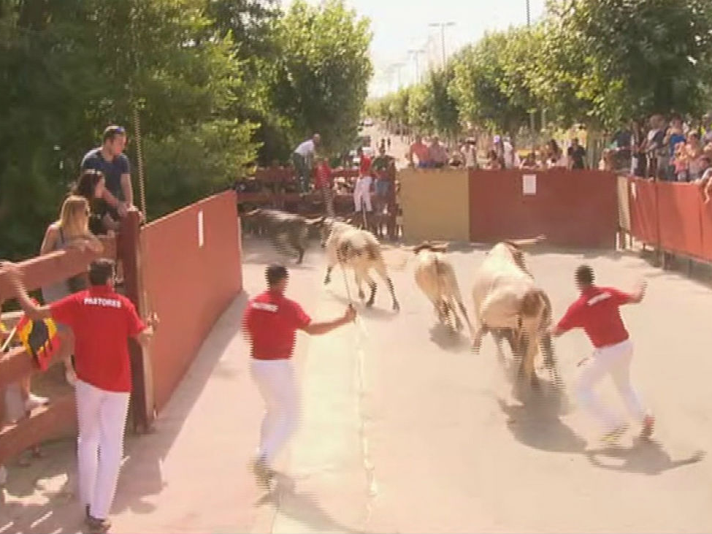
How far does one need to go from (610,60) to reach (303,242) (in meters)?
7.31

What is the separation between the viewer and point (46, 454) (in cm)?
788

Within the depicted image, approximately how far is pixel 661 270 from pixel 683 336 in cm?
620

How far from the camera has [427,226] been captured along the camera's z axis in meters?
23.7

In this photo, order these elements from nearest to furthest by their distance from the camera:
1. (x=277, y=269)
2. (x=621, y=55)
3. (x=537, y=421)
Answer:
(x=277, y=269) < (x=537, y=421) < (x=621, y=55)

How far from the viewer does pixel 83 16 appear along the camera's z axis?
18928mm

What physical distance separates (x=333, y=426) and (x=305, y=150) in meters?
16.9

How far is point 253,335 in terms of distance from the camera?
23.8ft

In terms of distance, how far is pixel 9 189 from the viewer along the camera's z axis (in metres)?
17.2

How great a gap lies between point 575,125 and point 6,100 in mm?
21225

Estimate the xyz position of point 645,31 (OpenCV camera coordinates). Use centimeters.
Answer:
(570, -465, 2115)

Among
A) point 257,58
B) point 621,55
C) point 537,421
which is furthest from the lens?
point 257,58

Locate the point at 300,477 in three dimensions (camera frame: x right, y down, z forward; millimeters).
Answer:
(-385, 1460, 7526)

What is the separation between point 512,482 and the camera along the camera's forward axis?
7386mm

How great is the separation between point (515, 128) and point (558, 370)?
44.3 m

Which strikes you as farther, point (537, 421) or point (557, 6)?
point (557, 6)

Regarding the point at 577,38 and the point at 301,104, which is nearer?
the point at 577,38

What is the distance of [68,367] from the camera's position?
26.6ft

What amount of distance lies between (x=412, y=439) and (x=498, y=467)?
96cm

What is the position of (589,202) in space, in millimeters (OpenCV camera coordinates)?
(4849, -1334, 22320)

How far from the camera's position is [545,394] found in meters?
9.69

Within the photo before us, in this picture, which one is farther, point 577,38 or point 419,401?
point 577,38

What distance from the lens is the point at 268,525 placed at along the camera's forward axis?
661 centimetres
